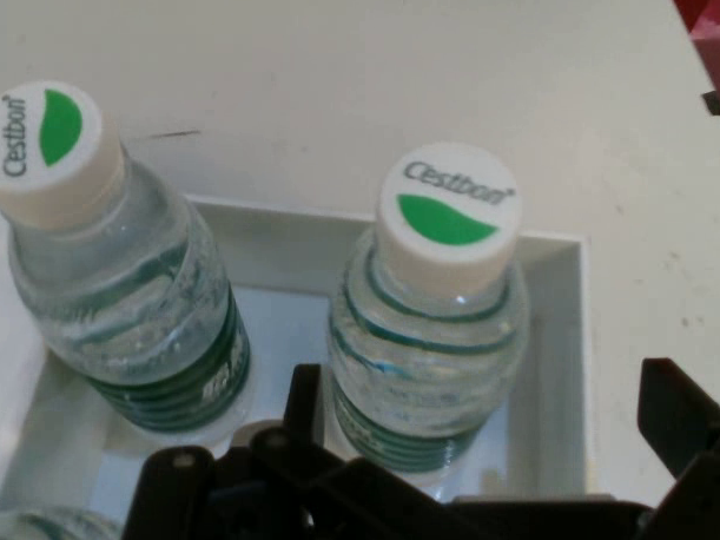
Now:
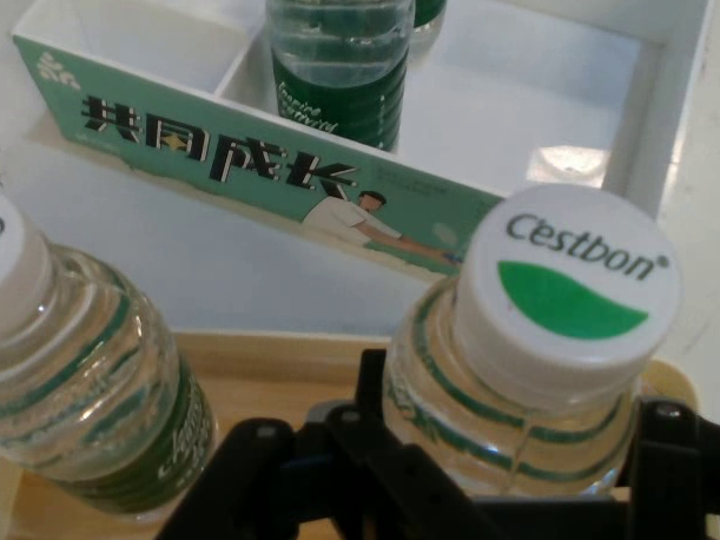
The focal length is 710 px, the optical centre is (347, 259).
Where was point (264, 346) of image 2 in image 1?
out of view
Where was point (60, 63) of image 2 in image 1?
out of view
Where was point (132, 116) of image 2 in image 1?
out of view
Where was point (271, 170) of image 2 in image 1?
out of view
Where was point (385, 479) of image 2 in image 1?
on the gripper
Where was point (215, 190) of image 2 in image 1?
out of view
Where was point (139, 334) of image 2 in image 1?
moved
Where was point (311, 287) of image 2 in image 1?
out of view
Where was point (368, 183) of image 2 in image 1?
out of view
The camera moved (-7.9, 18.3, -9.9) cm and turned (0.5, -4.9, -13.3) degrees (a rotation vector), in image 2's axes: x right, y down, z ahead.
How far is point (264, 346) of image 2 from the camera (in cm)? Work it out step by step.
In image 1: out of view, so can't triangulate
Estimated depth ≈ 32.9 cm
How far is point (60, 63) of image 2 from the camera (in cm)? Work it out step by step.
In image 1: out of view, so can't triangulate
Estimated depth ≈ 34.0 cm
